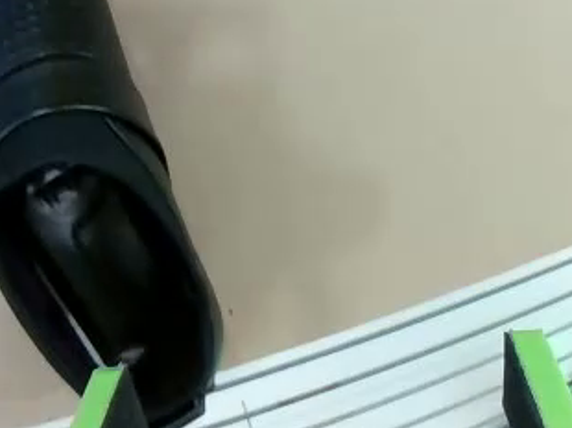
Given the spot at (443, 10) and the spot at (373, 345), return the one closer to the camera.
spot at (443, 10)
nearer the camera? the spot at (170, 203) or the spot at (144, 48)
spot at (170, 203)
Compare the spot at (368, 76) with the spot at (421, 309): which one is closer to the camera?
spot at (368, 76)
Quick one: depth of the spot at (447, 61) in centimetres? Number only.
33
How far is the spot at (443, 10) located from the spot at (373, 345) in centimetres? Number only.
28
